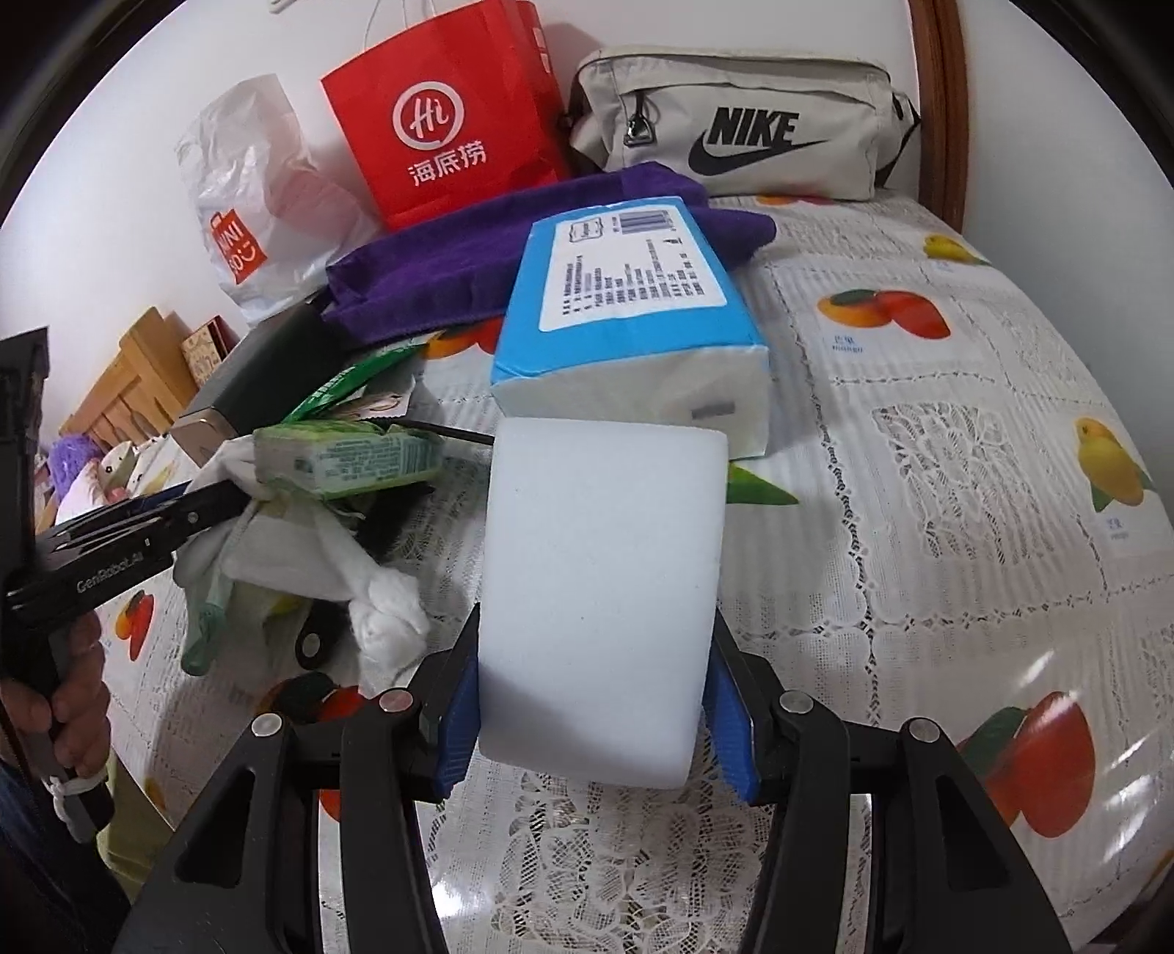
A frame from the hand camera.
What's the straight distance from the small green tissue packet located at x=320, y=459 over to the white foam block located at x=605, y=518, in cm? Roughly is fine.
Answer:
I'd say 10cm.
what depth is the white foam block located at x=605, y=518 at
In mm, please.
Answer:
Roughly 92mm.
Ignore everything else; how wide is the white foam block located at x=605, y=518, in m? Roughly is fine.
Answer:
Somewhere near 0.05m.
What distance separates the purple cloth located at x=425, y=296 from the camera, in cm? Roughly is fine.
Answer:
Roughly 26cm from the viewpoint.
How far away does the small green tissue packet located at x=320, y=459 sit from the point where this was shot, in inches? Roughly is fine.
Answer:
Around 5in.
